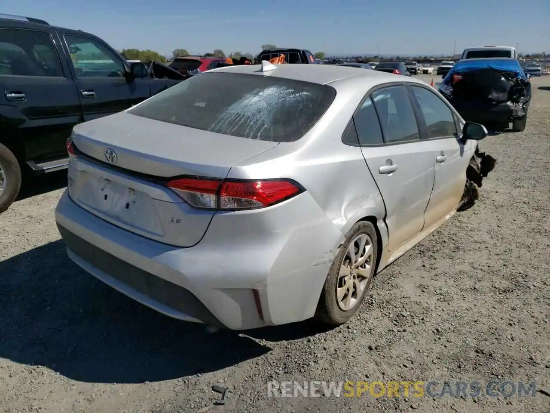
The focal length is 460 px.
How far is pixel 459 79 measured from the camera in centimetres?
1026

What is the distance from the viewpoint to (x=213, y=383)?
98.6 inches

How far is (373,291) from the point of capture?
11.5 feet

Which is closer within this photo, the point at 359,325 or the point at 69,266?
the point at 359,325

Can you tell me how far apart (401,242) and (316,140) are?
1329mm

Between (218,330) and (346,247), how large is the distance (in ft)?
3.19

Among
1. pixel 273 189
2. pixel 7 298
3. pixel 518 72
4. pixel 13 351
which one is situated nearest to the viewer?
pixel 273 189

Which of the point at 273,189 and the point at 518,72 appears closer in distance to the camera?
the point at 273,189

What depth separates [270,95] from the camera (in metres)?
3.02

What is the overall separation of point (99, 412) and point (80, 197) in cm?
124

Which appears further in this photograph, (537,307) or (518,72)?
(518,72)

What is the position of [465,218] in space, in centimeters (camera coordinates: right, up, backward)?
(208, -13, -505)

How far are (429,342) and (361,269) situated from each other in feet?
2.00

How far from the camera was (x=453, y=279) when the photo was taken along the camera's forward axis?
3711mm

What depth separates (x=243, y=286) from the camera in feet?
7.47

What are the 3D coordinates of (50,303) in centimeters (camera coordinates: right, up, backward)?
(-154, -67, -317)

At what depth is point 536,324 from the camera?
10.2ft

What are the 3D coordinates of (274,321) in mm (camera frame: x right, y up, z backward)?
(-1, -608, -2443)

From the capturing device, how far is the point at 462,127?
14.3 feet

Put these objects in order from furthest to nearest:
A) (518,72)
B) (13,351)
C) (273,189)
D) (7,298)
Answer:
(518,72) → (7,298) → (13,351) → (273,189)

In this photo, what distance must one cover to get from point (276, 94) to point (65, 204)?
1520 mm

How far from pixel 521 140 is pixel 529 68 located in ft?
144

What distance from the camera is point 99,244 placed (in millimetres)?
2586
